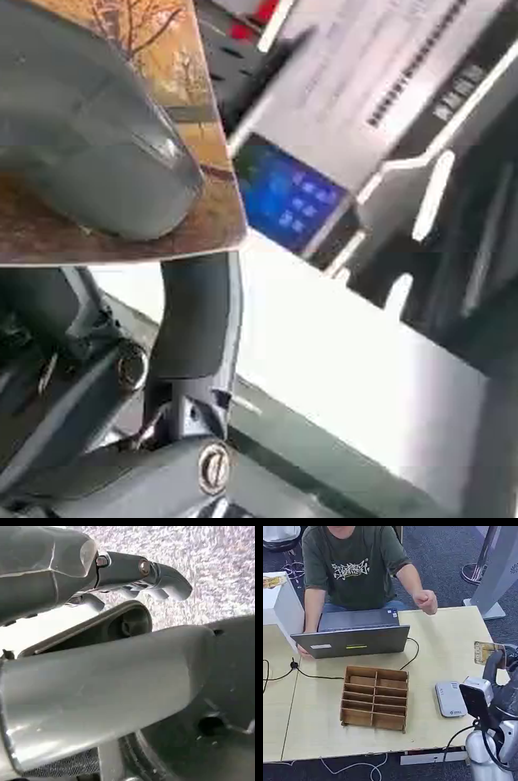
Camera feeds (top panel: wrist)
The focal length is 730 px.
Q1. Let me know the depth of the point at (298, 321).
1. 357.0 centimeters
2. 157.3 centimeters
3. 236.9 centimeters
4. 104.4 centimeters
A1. 1. 357.0 centimeters

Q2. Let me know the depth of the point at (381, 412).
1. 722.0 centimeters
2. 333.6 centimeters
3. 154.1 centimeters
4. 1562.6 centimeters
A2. 2. 333.6 centimeters

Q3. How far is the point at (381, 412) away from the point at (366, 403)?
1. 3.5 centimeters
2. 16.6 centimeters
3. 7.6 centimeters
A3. 3. 7.6 centimeters

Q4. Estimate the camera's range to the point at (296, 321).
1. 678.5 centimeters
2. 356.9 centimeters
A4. 2. 356.9 centimeters

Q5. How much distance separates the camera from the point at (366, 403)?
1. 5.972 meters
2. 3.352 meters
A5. 2. 3.352 meters

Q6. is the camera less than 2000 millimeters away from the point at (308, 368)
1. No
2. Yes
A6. 1. No

